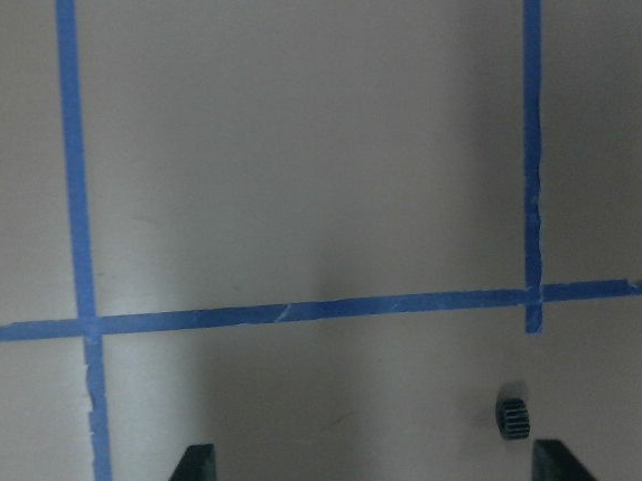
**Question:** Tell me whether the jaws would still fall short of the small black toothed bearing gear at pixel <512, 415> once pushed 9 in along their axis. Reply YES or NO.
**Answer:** NO.

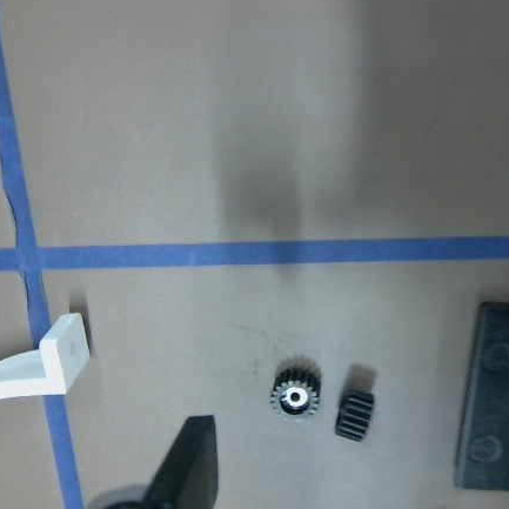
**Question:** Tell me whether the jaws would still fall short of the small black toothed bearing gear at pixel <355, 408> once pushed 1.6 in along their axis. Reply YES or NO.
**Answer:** YES.

